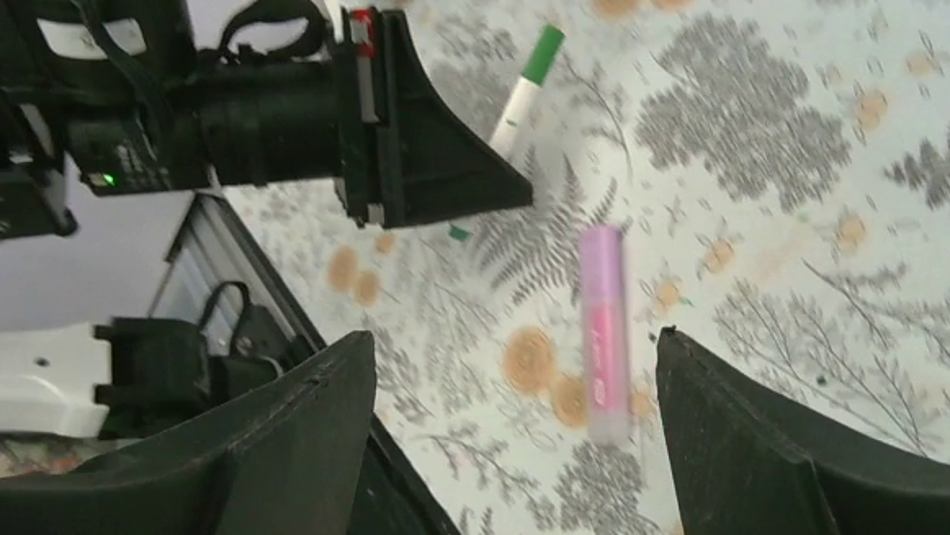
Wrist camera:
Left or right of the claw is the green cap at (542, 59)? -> right
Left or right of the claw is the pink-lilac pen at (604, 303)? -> right
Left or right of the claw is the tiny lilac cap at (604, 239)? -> right
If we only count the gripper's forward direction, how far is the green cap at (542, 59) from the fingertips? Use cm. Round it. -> 21 cm
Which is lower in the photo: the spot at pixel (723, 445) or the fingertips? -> the spot at pixel (723, 445)
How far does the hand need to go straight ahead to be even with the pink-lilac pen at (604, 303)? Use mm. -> 124 mm
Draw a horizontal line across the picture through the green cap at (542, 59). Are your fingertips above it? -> no
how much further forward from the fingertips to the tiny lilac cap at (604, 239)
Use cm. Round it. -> 16 cm
